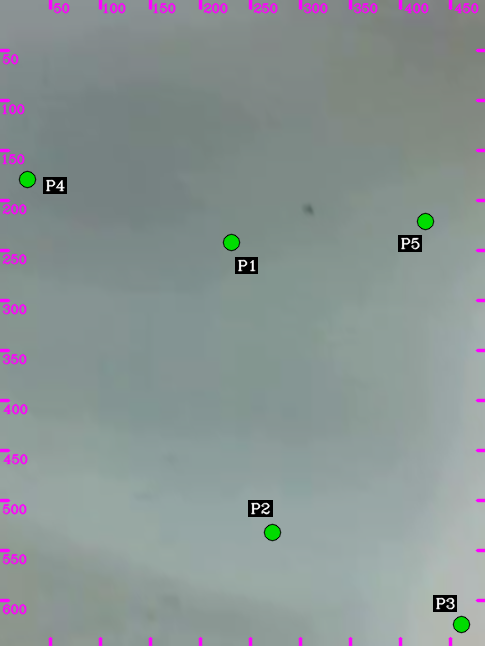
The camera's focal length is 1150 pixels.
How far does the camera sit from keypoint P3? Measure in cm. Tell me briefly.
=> Keypoint P3 sits about 30.4 centimetres away.
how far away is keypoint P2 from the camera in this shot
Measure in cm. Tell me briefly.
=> 31.1 centimetres or so.
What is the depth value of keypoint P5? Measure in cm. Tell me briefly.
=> The camera is 30.2 centimetres from keypoint P5.
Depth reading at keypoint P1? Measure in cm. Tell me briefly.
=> The depth is 31.0 centimetres.
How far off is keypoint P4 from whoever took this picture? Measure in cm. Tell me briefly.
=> Estimated at 31.8 centimetres.
